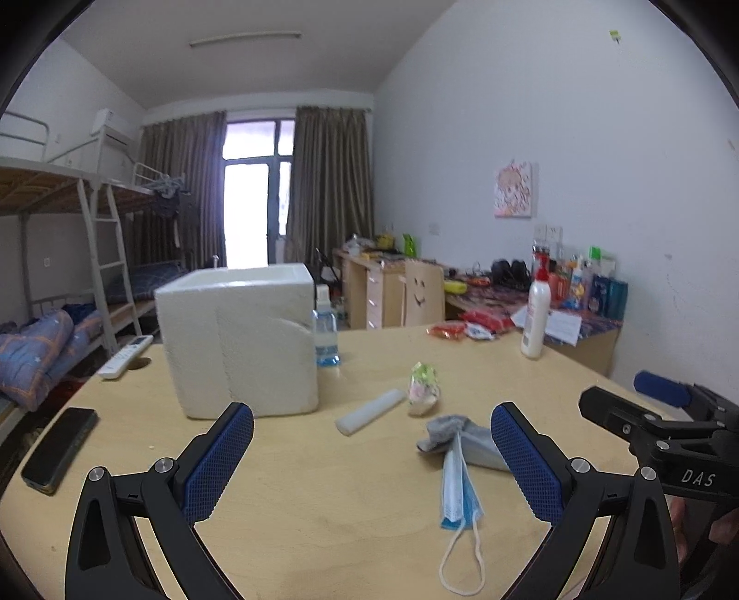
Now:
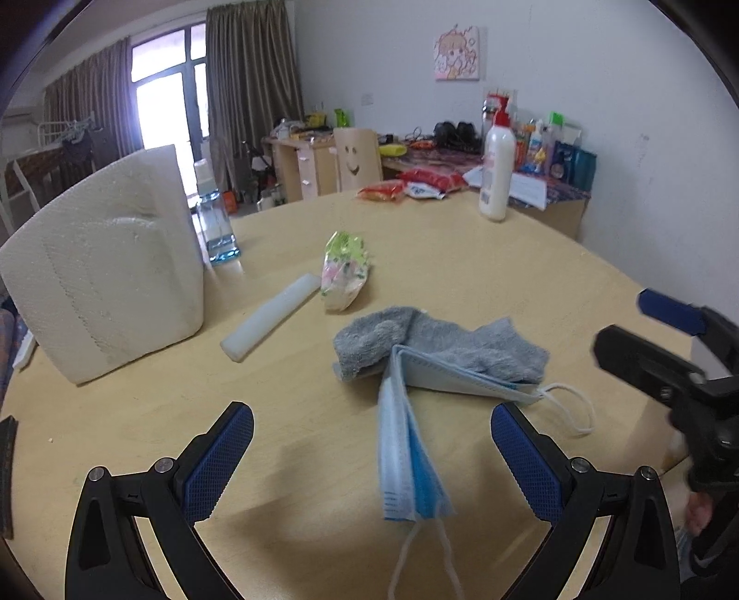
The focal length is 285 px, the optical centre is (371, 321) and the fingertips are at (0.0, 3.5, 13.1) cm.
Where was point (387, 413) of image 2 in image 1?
[449, 467]
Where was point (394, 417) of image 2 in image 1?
[453, 468]
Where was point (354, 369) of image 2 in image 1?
[437, 441]
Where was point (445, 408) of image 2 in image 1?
[486, 476]
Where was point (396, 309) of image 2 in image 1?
[457, 416]
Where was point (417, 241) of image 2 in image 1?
[472, 374]
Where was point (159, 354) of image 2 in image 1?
[278, 419]
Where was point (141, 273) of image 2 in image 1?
[291, 361]
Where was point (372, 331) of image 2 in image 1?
[449, 421]
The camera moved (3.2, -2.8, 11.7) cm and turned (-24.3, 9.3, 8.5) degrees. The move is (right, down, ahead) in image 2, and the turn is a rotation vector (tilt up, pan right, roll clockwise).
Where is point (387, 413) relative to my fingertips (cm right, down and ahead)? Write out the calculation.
Same point in image 1: (449, 467)
Lens distortion: too large to triangulate
Estimated depth ≈ 12.8 cm
Right of the camera ≈ 0.8 cm
Down from the camera ≈ 4.3 cm
Offset = (right, down, depth) - fingertips = (0.8, 4.3, 12.8) - (0.0, 3.5, 13.1) = (0.8, 0.8, -0.3) cm
Between the fingers? yes
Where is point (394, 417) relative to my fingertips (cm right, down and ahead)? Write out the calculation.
Same point in image 1: (453, 468)
Lens distortion: too large to triangulate
Estimated depth ≈ 12.3 cm
Right of the camera ≈ 1.0 cm
Down from the camera ≈ 4.4 cm
Offset = (right, down, depth) - fingertips = (1.0, 4.4, 12.3) - (0.0, 3.5, 13.1) = (1.0, 0.9, -0.8) cm
Between the fingers? yes
